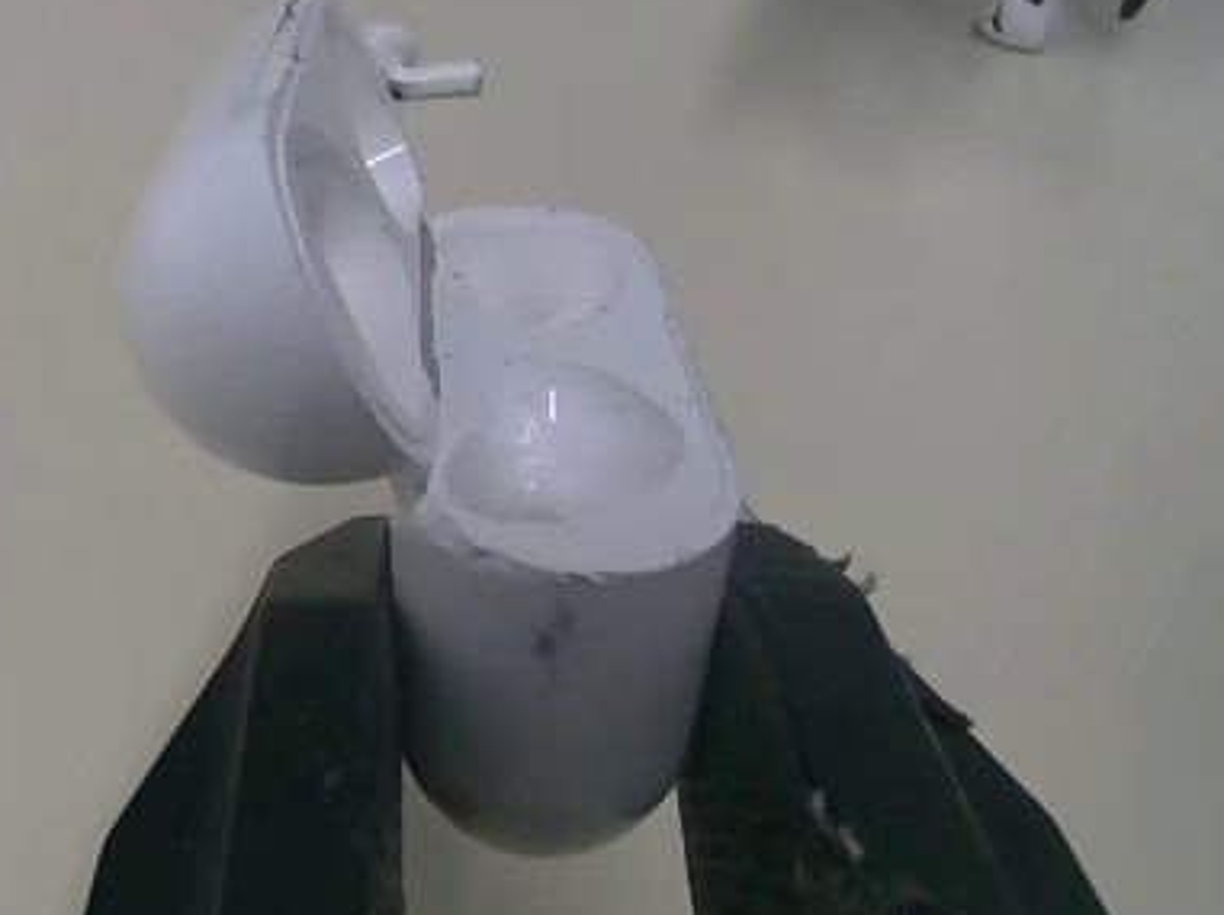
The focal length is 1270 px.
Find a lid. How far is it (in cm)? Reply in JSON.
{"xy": [274, 242], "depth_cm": 6.9}
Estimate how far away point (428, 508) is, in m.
0.071
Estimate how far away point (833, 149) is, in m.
0.260
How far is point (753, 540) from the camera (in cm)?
8.2
